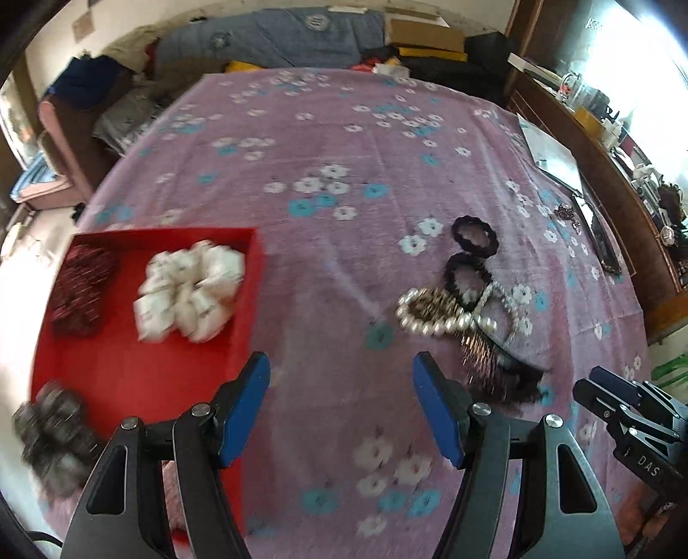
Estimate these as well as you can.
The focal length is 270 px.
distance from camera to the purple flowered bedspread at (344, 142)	30.0 cm.
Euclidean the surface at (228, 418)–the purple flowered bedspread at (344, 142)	32.3 cm.
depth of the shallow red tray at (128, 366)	15.8 cm.
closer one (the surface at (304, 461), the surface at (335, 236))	The surface at (304, 461).
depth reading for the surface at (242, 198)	24.5 cm.
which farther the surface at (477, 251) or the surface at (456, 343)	The surface at (477, 251).
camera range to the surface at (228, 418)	7.0 cm.
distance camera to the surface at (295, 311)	19.9 cm.
